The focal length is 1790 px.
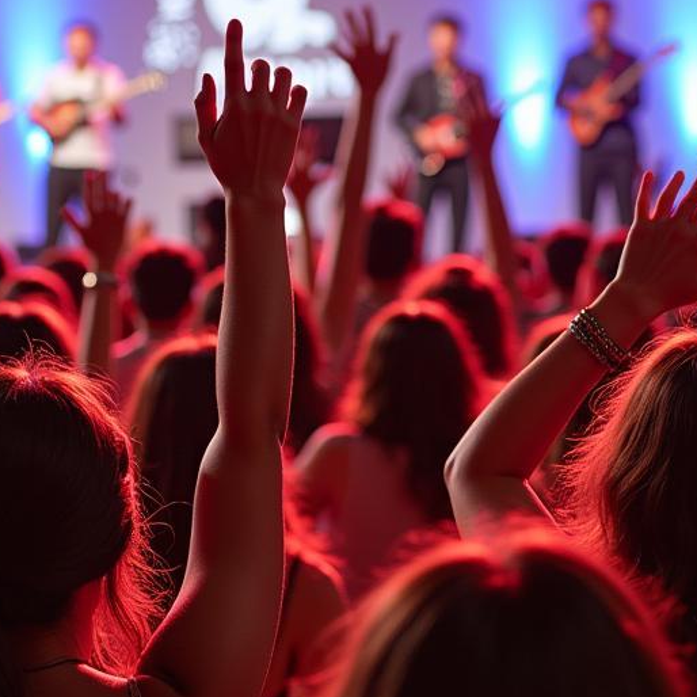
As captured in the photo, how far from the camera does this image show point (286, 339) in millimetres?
1720

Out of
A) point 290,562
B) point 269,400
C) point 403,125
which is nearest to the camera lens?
point 269,400

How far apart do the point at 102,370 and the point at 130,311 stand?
229 cm

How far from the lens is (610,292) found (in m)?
1.87

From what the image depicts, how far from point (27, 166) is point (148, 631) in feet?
41.2

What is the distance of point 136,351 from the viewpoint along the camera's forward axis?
14.1 ft

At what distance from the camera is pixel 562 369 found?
1.84 meters

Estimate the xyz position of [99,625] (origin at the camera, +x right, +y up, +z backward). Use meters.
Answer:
(-0.25, -0.28, -1.79)

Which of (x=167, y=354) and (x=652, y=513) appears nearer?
(x=652, y=513)

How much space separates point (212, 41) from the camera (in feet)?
45.4

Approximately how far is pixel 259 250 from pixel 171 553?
3.43 ft

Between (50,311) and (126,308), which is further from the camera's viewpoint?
(126,308)

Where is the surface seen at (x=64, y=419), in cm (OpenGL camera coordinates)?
(-25, -6, -159)

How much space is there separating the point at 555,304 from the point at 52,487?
4.20m

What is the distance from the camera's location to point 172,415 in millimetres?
2779

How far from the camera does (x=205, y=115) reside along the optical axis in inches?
71.2

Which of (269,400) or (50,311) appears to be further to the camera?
(50,311)

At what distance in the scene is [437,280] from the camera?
4.33 m

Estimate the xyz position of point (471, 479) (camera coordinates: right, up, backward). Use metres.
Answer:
(0.13, -0.14, -1.84)

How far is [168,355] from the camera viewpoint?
2.82 m

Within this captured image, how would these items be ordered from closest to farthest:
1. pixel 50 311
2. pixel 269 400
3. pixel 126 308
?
pixel 269 400 < pixel 50 311 < pixel 126 308

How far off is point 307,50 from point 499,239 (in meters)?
8.89

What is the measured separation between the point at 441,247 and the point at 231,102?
38.1 ft
